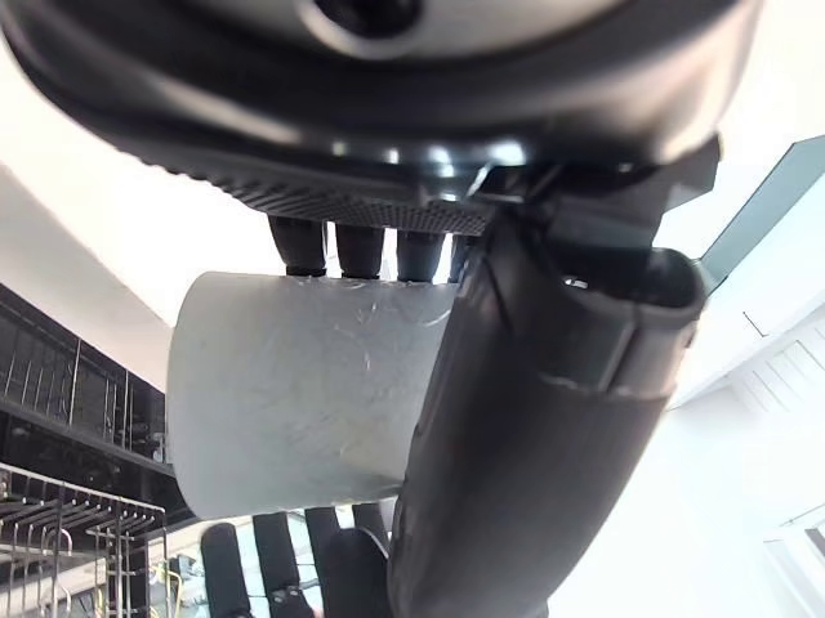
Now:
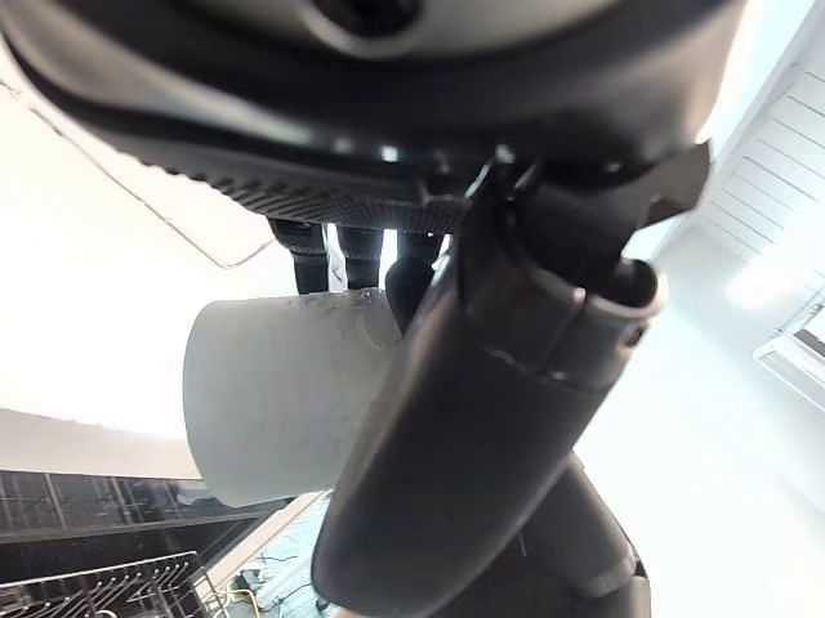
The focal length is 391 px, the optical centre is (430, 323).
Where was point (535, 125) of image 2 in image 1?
on the gripper
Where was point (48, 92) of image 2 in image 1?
on the gripper
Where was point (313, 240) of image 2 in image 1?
on the gripper
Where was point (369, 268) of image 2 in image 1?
on the gripper
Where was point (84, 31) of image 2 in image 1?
on the gripper
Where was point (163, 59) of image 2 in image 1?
on the gripper
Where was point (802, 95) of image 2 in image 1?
out of view
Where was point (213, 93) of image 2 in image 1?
on the gripper
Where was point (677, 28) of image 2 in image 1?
on the gripper
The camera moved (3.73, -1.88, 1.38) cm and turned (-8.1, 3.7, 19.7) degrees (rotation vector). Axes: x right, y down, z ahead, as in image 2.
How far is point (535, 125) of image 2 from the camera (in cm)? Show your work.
Match in image 1: it moves with the camera, so can't triangulate
Estimated depth ~ 4.8 cm
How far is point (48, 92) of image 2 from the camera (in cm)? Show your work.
Match in image 1: it moves with the camera, so can't triangulate
Estimated depth ~ 4.7 cm
